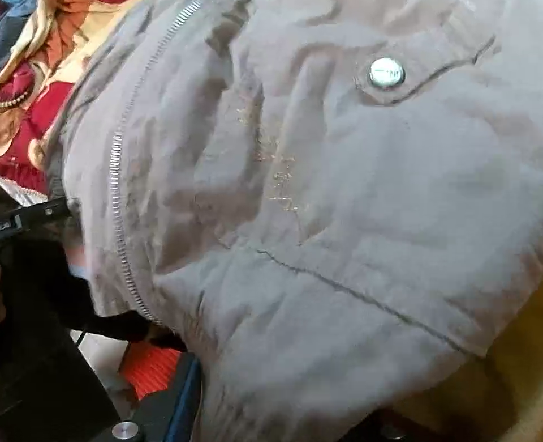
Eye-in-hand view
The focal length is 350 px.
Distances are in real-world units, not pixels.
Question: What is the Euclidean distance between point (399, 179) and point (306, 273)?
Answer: 1.7 inches

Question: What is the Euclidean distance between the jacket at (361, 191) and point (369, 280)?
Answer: 1.2 inches

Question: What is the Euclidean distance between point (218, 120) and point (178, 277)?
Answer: 2.8 inches

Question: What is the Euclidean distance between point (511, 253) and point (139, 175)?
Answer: 5.9 inches

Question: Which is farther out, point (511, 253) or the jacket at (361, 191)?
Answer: the jacket at (361, 191)

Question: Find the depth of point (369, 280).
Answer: 4.0 inches

